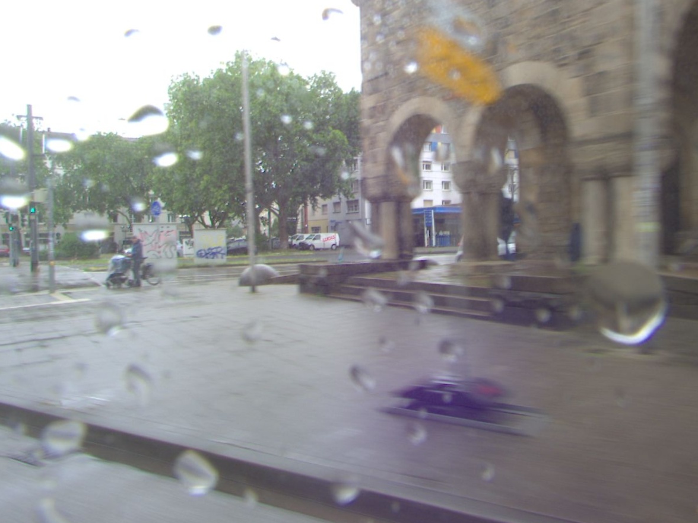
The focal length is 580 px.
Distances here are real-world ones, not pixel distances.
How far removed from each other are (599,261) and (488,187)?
296 centimetres

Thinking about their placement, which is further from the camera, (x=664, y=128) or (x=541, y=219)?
(x=541, y=219)

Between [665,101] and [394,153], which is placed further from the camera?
[394,153]

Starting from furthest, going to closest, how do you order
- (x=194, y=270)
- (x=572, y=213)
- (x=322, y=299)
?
(x=194, y=270)
(x=572, y=213)
(x=322, y=299)

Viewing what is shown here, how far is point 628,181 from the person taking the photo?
27.0 feet

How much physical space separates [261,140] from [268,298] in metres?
48.5

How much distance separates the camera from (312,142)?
57.5m

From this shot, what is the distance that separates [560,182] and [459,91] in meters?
12.3

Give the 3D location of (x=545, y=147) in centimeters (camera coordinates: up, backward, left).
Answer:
(303, -1588, -545)

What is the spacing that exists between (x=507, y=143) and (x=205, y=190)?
5198 centimetres

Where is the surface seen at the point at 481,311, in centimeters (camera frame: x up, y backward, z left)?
(-72, -869, -200)

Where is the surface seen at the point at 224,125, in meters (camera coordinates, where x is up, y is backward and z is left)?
(12.32, -54.92, 11.71)

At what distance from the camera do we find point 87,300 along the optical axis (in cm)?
1452

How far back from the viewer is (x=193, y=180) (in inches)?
2356

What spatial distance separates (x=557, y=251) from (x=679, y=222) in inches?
119

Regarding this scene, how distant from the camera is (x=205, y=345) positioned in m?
7.60

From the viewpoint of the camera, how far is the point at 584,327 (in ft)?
24.1

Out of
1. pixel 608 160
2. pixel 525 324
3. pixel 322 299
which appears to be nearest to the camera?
pixel 525 324

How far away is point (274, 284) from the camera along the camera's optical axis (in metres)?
17.0

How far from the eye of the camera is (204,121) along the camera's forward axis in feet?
184

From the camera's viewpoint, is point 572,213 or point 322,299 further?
point 572,213

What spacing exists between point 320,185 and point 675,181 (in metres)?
59.8

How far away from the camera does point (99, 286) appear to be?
68.6 feet
